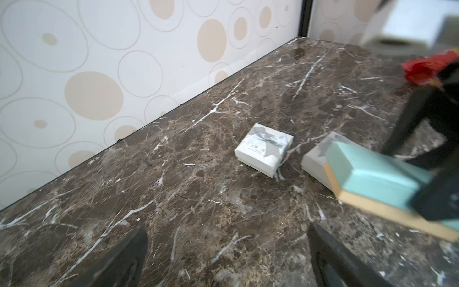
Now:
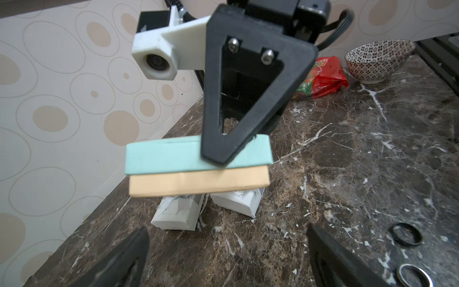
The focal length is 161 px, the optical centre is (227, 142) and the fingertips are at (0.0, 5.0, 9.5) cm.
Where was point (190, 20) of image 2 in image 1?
out of view
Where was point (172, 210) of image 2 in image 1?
[260, 150]
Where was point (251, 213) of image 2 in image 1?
[341, 195]
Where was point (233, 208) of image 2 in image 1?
[322, 179]
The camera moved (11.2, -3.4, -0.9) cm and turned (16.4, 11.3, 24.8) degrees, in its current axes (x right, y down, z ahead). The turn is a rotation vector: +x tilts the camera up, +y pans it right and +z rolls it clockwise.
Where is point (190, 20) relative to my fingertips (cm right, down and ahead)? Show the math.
Same point in image 1: out of view, so can't triangulate
Depth ~ 15.5 cm
Right of the camera ~ -3.5 cm
Down from the camera ~ -11.0 cm
Offset = (right, down, depth) - fingertips = (-3.5, -11.0, 15.5) - (0.0, 5.0, 9.5) = (-3.5, -16.0, 6.0) cm
Between the fingers? no
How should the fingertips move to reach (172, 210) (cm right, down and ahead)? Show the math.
Same point in image 1: (260, 150)
Lens distortion: small
Without the rotation = (260, 150) rotated by (-16.4, -11.3, -24.8) degrees = (240, 188)
Disparity in x = 240 - 172 = 68 px
Pixels from centre = 240 - 227 = 13 px
Depth = (focal length * move right - pixels from centre * move ahead) / disparity = (161 * 11.2 - 13 * (-0.9)) / 68 = (1803.2 - (-11.7)) / 68 = 1814.9 / 68 = 26.7 cm
Right of the camera ~ -9.1 cm
Down from the camera ~ 10.5 cm
Offset = (right, down, depth) - fingertips = (-9.1, 10.5, 26.7) - (0.0, 5.0, 9.5) = (-9.1, 5.5, 17.2) cm
Between the fingers? no
